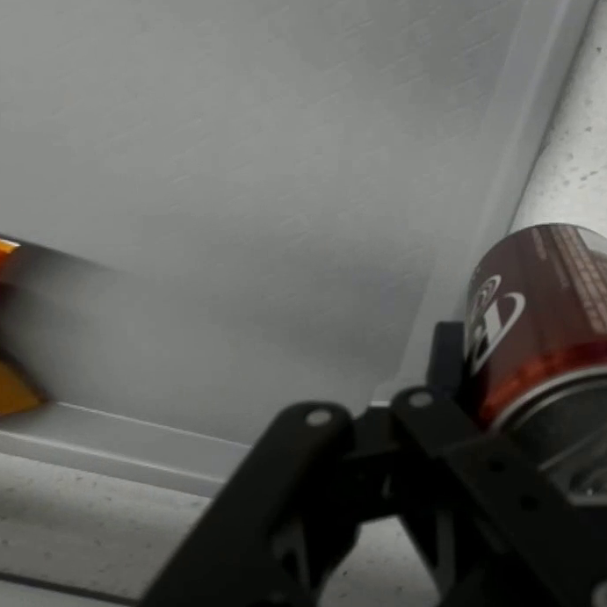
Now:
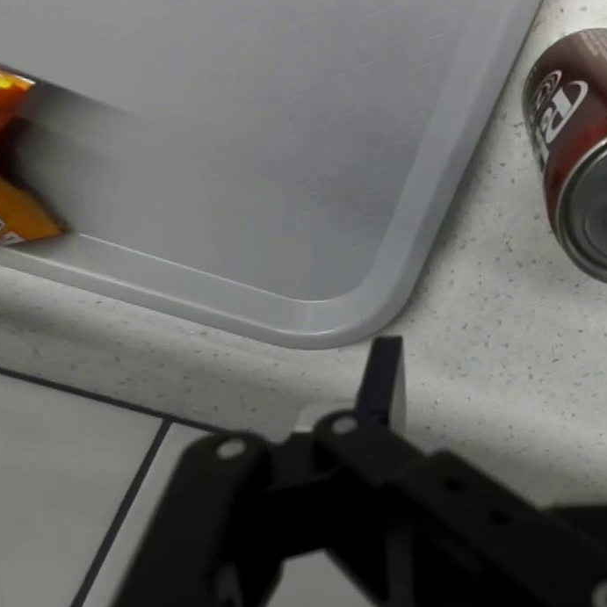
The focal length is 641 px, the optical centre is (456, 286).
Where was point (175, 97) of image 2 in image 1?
[169, 248]
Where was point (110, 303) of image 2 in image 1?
[92, 478]
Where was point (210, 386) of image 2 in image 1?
hidden
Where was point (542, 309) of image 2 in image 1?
hidden
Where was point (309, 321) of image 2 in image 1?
hidden
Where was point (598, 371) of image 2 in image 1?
out of view
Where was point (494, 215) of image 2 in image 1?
hidden
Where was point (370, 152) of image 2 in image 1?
[377, 289]
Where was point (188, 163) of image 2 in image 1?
[182, 317]
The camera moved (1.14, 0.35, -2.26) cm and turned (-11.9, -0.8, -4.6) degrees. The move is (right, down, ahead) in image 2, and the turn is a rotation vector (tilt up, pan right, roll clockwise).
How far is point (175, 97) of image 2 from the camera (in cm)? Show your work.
Match in image 1: (169, 248)
Lens distortion: small
Corrected for the turn = (169, 248) rotated by (11.9, 0.8, 4.6) degrees = (178, 88)
Parallax in y = 88 - 97 = -9 px, too small to triangulate
Depth by eye ≈ 26.9 cm
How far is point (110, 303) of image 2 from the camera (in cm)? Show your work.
Match in image 1: (92, 478)
Lens distortion: small
Corrected for the turn = (92, 478) rotated by (11.9, 0.8, 4.6) degrees = (108, 311)
Parallax in y = 311 - 303 = 8 px, too small to triangulate
Depth by eye ≈ 33.4 cm
